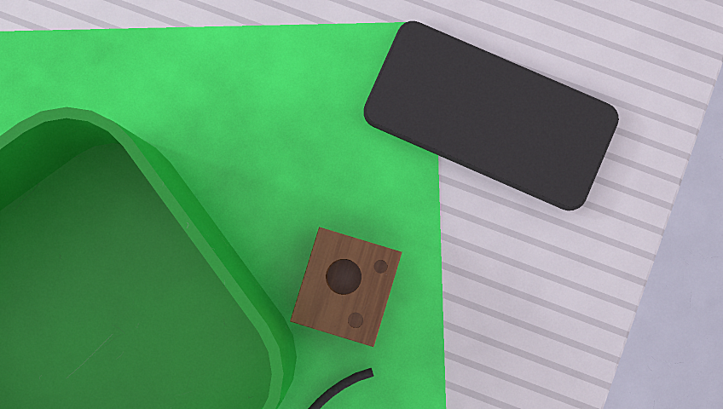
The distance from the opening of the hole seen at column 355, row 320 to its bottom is 0.3 centimetres.
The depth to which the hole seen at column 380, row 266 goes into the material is 0.4 centimetres.
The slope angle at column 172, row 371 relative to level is 0 degrees.
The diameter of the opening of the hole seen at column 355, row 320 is 1.0 centimetres.
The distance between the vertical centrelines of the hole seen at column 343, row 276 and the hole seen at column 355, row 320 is 2.8 centimetres.
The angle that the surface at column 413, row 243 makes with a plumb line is 90 degrees.
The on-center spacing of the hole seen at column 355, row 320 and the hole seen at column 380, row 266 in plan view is 3.7 centimetres.
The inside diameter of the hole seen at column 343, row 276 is 2.2 centimetres.
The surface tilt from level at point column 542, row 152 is 0 degrees.
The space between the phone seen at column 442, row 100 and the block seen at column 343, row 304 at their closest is 7.0 centimetres.
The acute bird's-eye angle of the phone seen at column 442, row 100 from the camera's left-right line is 24 degrees.
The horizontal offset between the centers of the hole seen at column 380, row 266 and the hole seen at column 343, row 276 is 2.4 centimetres.
